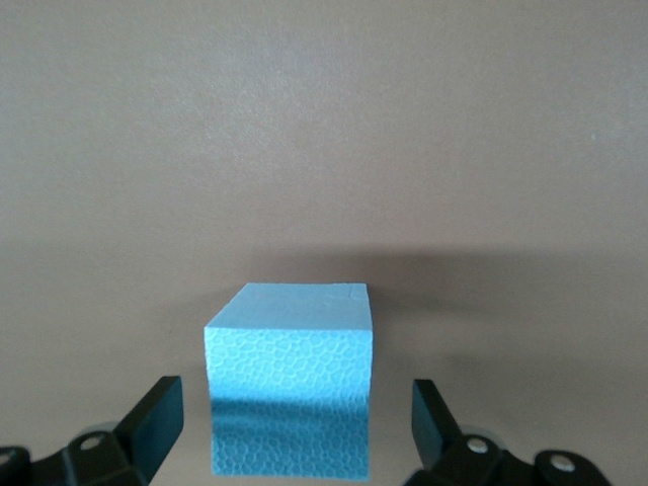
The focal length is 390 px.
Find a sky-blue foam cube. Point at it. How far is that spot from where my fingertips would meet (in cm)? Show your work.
Where the fingertips would meet: at (300, 387), depth ≈ 16.4 cm
Sky-blue foam cube: at (289, 401), depth ≈ 13.6 cm
Forward = object depth − fingertip depth = 13.6 − 16.4 = -2.8 cm
Right of the fingertips ≈ -0.2 cm
Down from the fingertips ≈ -0.5 cm
Distance = √(forward² + right² + down²) = √((-2.8)² + (-0.2)² + (-0.5)²) = 2.9 cm
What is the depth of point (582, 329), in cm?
19.0
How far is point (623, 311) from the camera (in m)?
0.188
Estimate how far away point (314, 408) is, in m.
0.136
